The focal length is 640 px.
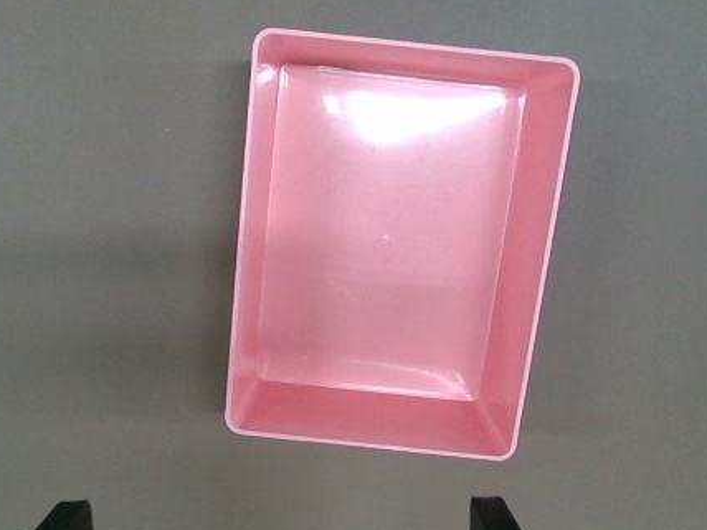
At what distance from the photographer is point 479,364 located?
0.62 metres

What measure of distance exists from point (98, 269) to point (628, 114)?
50.6cm

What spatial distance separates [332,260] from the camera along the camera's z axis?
0.60m

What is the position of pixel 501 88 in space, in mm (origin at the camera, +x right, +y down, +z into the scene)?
(129, -155, 570)

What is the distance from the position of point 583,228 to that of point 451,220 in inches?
4.76

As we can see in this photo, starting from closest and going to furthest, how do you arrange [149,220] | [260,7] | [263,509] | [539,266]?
1. [539,266]
2. [260,7]
3. [149,220]
4. [263,509]

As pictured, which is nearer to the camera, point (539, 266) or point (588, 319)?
point (539, 266)

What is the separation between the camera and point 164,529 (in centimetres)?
65.6

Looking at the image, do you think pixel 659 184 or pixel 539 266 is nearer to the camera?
pixel 539 266

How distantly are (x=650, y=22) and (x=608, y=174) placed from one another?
0.13m

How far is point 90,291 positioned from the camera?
604mm

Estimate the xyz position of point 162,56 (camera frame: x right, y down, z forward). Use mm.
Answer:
(-169, -185, 562)

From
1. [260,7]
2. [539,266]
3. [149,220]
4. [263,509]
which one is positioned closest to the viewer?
[539,266]

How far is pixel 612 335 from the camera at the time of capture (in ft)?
2.02

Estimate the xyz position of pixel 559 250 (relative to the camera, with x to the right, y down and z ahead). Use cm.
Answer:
(18.9, -1.4, 59.9)

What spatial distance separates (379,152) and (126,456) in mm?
396

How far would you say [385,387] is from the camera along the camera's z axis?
628 mm

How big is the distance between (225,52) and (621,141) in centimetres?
36.0

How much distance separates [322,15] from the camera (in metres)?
0.56

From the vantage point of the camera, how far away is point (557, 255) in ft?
1.97

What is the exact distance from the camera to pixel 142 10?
554 millimetres

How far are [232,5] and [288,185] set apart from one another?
163mm
